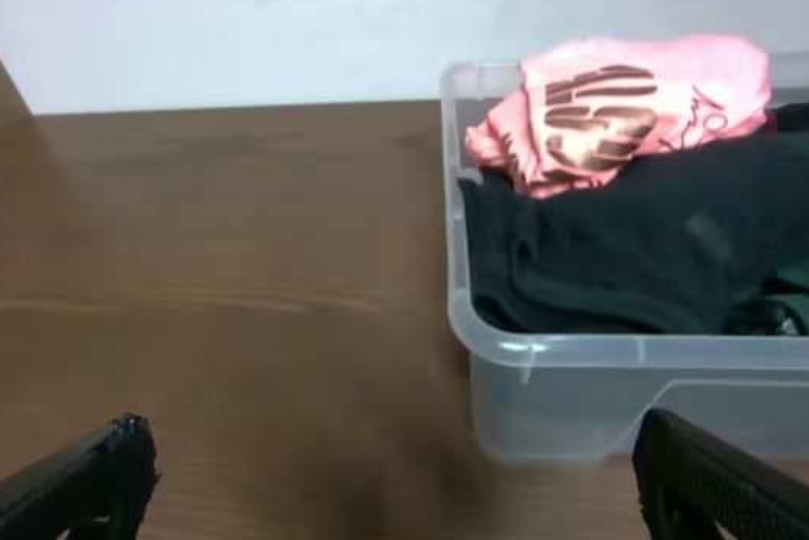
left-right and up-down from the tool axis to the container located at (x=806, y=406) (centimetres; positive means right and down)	21.5, 10.5
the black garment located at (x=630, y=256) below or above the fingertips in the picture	above
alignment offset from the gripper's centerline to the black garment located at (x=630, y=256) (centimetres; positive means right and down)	11.6, 3.0
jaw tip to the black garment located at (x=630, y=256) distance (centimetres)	18.6
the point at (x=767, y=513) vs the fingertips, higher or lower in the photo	lower
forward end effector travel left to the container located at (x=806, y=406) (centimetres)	12.4
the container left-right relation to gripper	right
